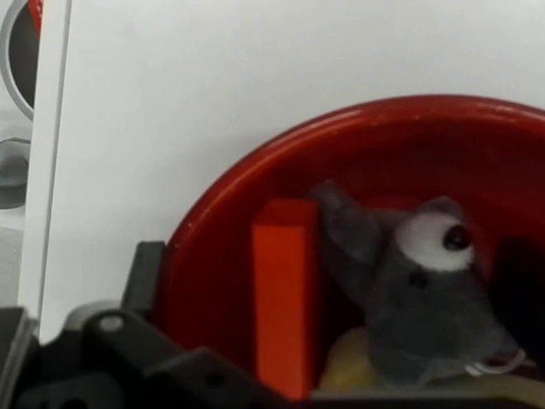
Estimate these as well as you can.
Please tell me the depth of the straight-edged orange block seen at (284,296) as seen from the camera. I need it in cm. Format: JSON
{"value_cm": 17.2}

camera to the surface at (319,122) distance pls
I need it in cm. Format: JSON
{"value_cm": 16.0}

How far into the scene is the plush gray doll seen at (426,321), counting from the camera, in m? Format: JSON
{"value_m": 0.167}

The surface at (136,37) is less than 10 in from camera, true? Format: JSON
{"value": true}

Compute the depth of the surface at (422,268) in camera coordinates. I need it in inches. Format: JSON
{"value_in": 6.5}

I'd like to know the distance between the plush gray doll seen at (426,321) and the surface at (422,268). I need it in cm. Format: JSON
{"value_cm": 1.5}

